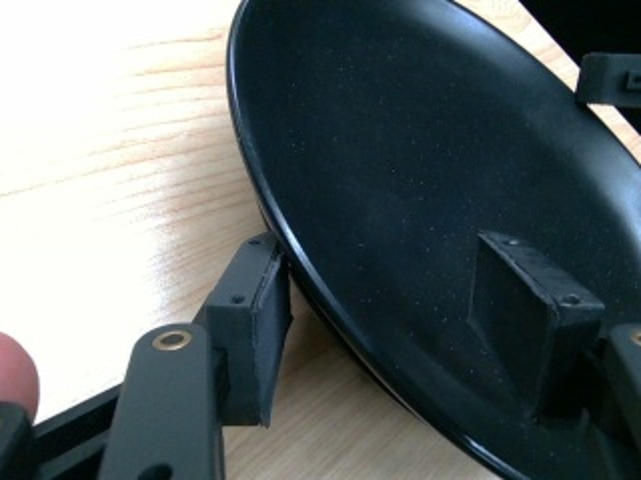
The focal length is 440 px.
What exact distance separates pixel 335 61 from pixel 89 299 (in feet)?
0.422

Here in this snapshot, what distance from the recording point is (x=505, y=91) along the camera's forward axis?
8.74 inches

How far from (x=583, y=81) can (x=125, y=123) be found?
0.210 m

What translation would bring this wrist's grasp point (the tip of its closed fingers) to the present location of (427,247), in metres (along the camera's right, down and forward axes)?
(0.025, -0.005, 0.053)

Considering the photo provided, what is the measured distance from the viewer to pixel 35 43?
0.507 ft

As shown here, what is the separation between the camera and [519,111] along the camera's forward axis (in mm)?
221

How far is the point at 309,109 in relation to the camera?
0.539 feet

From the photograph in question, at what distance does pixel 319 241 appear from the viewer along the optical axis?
0.405ft

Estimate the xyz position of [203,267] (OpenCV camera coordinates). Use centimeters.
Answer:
(-3.7, 0.9, 14.1)

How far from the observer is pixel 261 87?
0.447ft

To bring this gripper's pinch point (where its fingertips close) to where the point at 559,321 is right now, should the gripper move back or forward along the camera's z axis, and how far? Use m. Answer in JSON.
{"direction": "back", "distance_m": 0.044}

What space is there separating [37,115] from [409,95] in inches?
5.76

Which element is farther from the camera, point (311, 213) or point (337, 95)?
point (337, 95)

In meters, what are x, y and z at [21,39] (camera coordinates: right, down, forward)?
(-0.102, -0.069, 0.153)

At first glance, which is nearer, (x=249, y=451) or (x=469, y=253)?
(x=249, y=451)

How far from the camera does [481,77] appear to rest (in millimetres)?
221

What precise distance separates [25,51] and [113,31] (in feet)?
0.108

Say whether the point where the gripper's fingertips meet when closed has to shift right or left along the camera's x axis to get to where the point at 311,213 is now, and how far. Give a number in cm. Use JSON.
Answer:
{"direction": "left", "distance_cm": 1.9}

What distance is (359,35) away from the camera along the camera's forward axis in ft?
0.630

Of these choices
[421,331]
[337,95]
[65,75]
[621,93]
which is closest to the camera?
[421,331]

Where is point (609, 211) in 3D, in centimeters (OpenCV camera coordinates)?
(14.6, -1.5, 21.0)

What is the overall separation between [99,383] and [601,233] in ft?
0.719

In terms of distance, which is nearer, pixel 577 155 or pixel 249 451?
pixel 249 451

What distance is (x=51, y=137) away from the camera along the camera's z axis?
0.141m

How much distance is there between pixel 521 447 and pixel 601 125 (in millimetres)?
195

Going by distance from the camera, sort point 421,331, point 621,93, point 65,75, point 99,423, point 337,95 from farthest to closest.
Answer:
1. point 621,93
2. point 337,95
3. point 65,75
4. point 421,331
5. point 99,423

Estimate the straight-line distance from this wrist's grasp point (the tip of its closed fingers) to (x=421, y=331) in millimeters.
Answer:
31
